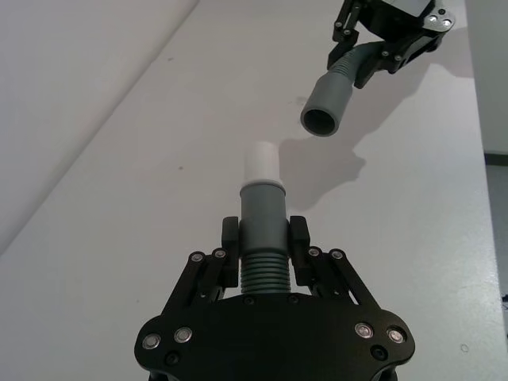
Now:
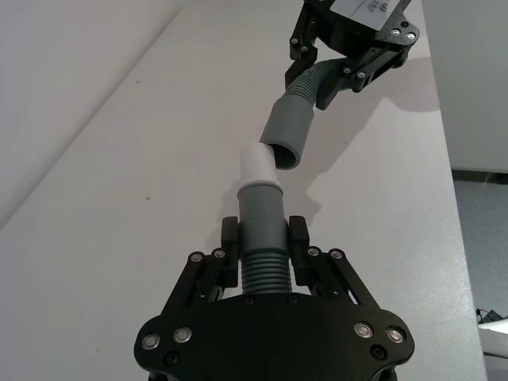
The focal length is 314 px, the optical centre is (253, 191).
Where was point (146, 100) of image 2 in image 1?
[177, 79]
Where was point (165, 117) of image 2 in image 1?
[195, 95]
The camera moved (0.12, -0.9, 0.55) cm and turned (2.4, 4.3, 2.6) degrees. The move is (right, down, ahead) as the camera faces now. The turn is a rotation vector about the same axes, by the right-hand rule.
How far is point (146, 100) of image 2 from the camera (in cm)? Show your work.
Same point in image 1: (177, 79)
Lens distortion: small
With the camera's turn undone = (177, 79) rotated by (-2.4, -4.3, -2.6) degrees = (148, 95)
Disparity in y = 95 - 100 = -5 px, too small to triangulate
Estimated depth ~ 48.1 cm
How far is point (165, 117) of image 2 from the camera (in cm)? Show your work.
Same point in image 1: (195, 95)
Lens distortion: small
With the camera's turn undone = (195, 95) rotated by (-2.4, -4.3, -2.6) degrees = (167, 111)
Disparity in y = 111 - 117 = -6 px, too small to triangulate
Estimated depth ~ 44.7 cm
